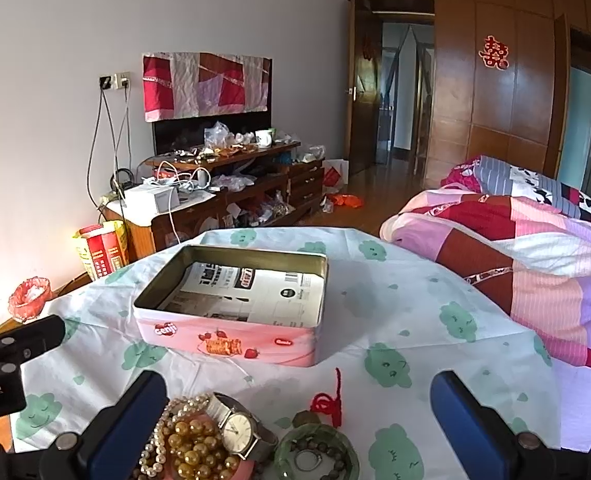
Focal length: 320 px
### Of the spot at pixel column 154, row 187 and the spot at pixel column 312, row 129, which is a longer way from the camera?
The spot at pixel column 312, row 129.

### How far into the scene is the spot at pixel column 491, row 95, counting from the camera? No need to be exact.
8 feet.

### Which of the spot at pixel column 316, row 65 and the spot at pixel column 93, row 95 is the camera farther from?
The spot at pixel column 316, row 65.

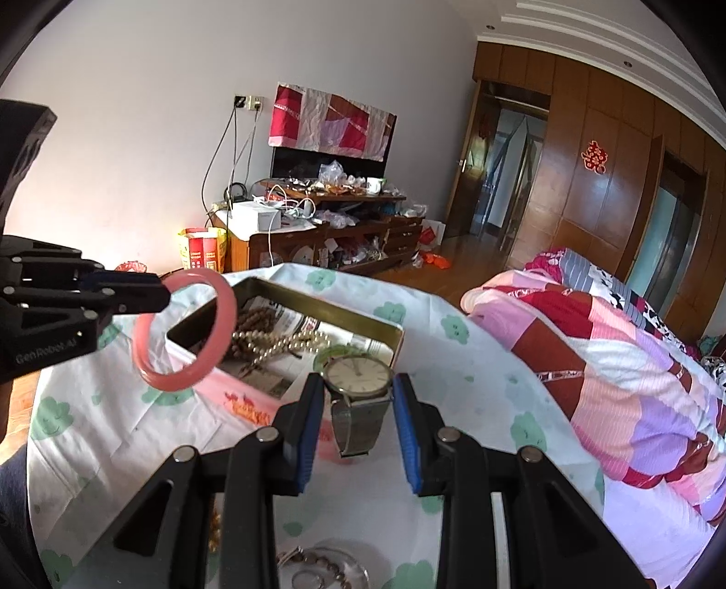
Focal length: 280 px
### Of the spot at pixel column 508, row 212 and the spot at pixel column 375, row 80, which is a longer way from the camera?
The spot at pixel column 508, row 212.

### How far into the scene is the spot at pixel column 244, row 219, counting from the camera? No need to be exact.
4 feet.

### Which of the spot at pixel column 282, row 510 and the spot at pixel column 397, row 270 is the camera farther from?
The spot at pixel column 397, row 270.

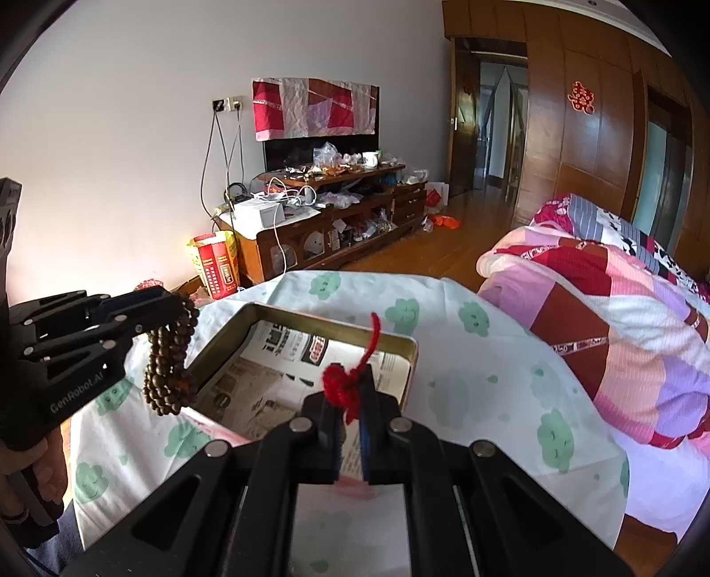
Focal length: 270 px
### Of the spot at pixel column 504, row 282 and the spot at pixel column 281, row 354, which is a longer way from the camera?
The spot at pixel column 504, row 282.

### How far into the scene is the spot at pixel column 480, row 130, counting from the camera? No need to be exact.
10 feet.

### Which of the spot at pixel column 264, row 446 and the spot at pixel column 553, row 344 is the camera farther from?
The spot at pixel column 553, row 344.

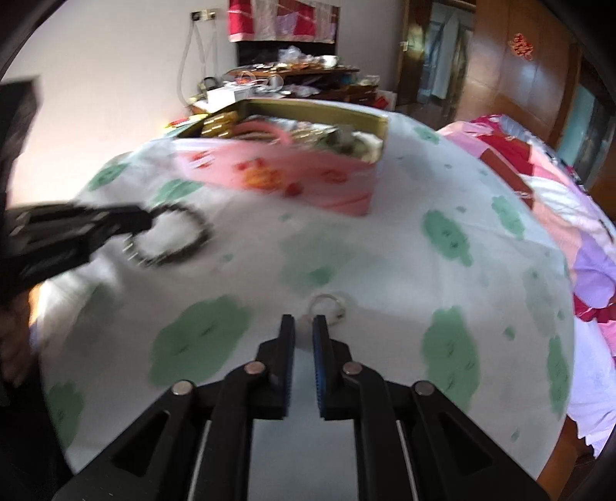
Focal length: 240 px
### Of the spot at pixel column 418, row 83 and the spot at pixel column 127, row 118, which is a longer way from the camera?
The spot at pixel column 418, row 83.

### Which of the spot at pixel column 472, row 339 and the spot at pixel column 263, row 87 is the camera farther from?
The spot at pixel column 263, row 87.

